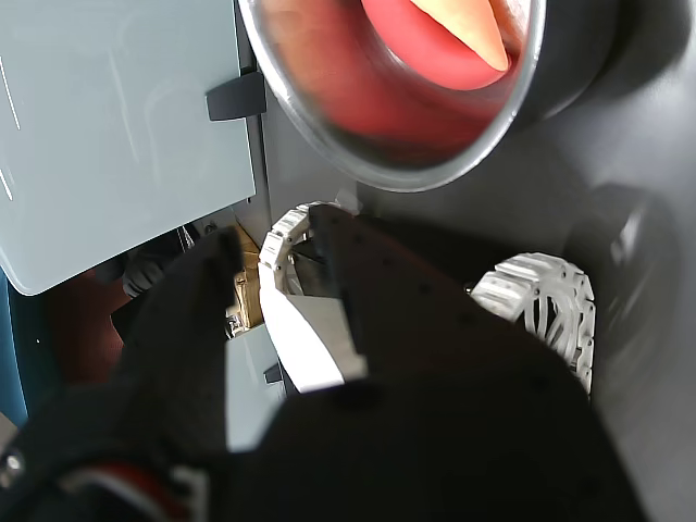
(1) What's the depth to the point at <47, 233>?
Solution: roughly 455mm
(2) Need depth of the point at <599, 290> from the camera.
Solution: roughly 245mm
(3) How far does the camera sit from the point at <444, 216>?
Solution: roughly 345mm
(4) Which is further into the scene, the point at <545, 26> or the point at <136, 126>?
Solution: the point at <136, 126>
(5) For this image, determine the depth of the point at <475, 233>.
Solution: roughly 324mm
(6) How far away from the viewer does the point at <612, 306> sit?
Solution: roughly 240mm
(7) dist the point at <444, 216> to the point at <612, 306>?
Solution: roughly 148mm
